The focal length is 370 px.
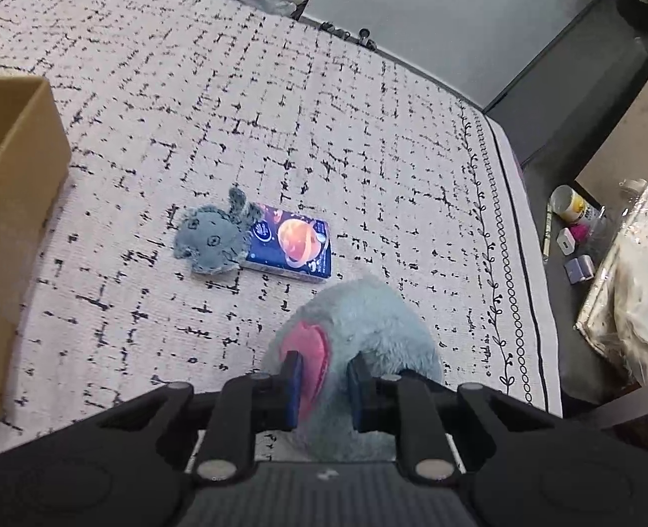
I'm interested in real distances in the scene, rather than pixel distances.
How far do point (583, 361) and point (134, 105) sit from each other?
0.666 metres

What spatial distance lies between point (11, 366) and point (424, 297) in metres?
0.346

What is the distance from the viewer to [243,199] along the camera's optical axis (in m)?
0.269

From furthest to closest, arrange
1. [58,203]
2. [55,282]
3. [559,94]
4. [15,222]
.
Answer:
[559,94]
[58,203]
[55,282]
[15,222]

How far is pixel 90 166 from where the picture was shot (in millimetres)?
254

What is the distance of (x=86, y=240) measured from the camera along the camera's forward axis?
0.743 ft

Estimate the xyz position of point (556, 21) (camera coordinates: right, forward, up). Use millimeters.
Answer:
(925, 1038, 976)

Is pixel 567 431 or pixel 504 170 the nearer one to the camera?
pixel 567 431

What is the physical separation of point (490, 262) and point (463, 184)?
11.1 centimetres

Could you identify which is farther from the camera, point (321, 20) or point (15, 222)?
point (321, 20)

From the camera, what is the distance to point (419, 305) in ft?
1.112

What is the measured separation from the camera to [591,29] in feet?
3.004

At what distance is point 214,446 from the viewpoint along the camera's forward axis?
66 mm

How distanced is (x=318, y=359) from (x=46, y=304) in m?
0.188

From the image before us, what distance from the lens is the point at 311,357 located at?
5.60 inches

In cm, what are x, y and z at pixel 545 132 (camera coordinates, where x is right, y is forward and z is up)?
(79.2, 110.9, 47.5)

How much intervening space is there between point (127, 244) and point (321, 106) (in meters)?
0.271

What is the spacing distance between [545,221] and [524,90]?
104.1 cm

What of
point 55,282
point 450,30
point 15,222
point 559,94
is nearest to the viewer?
point 15,222

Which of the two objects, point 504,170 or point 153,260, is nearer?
point 153,260

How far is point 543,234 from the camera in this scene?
55.0 cm

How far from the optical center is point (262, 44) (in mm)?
430

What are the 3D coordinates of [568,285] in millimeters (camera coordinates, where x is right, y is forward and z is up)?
(402, 518, -34)
